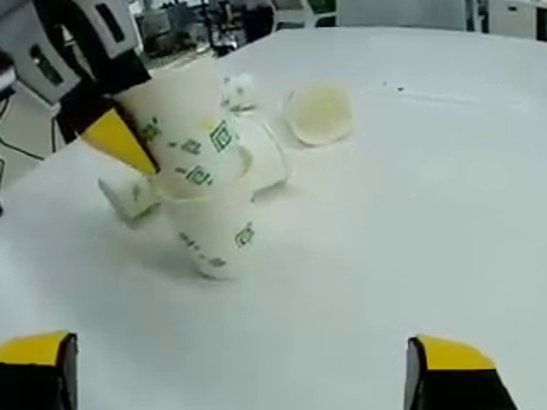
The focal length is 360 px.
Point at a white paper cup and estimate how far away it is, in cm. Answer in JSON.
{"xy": [317, 112], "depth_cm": 40.8}
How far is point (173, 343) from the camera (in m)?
0.22
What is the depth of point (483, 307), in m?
0.18
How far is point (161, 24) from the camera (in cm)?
487.1
